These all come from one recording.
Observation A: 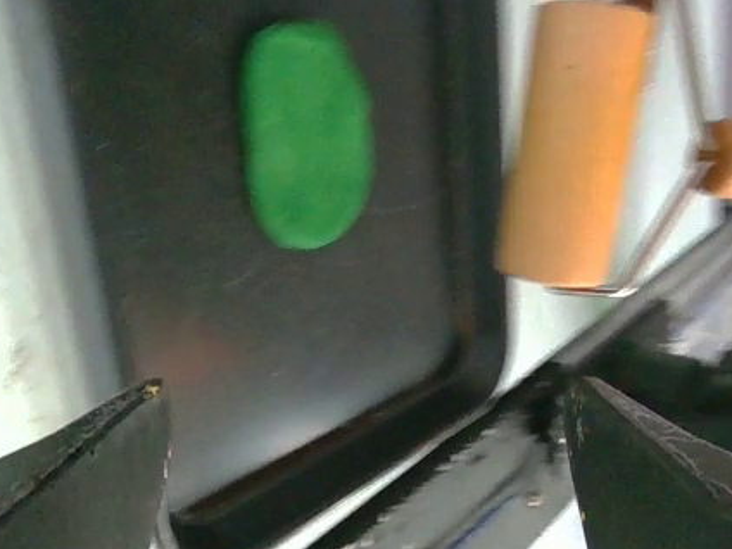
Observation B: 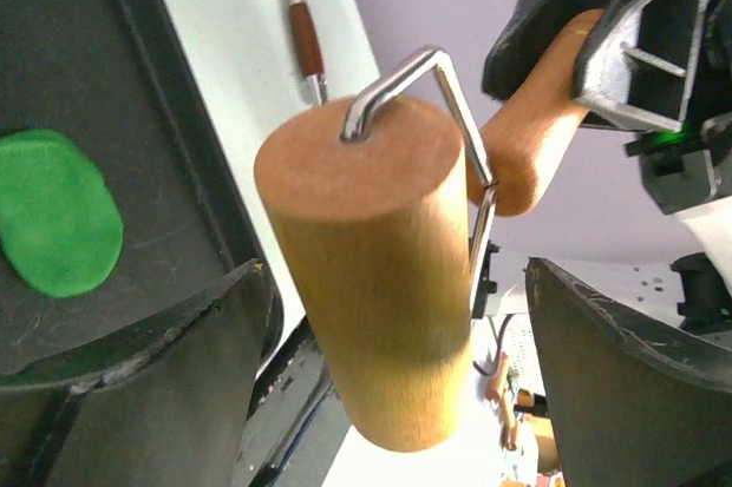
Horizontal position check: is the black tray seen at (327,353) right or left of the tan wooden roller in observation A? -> Left
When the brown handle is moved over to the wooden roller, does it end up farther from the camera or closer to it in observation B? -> Closer
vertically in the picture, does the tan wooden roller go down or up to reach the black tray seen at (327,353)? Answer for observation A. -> Down
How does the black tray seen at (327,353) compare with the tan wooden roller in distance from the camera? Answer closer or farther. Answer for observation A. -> Farther
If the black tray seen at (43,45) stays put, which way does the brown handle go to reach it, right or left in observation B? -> Left
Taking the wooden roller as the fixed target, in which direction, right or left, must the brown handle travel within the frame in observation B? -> Left
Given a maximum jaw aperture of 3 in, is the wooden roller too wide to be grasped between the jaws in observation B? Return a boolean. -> False
